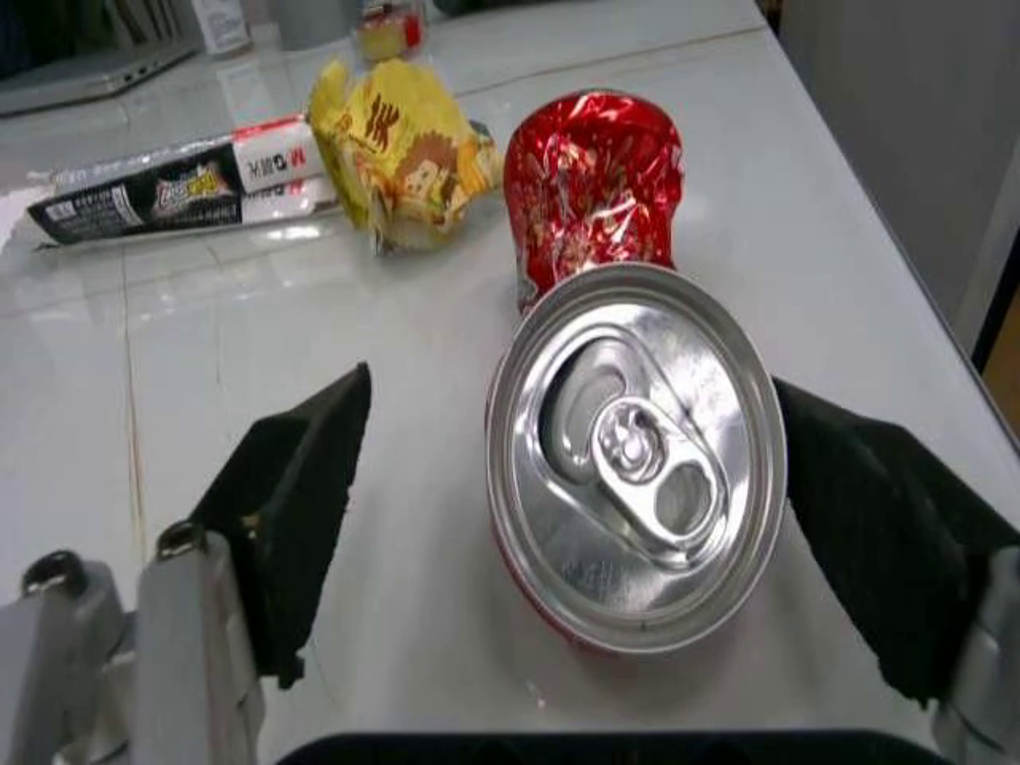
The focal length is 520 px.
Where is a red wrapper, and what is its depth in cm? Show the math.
Pixel: (600, 176)
Endpoints: (507, 206), (682, 184)
Apparent size = sqrt((682 - 507)^2 + (206 - 184)^2) = 176 px
Actual size: about 5.4 cm
Distance = focal length * actual size / apparent size = 520 * 5.4 / 176 = 16.0 cm
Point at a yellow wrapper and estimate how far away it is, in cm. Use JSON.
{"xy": [402, 152], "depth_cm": 23.3}
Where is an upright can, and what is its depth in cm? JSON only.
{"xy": [638, 456], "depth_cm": 9.5}
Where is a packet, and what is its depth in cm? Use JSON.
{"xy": [174, 182], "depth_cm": 26.7}
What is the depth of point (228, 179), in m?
0.268
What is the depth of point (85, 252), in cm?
29.9
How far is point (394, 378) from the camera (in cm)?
17.3
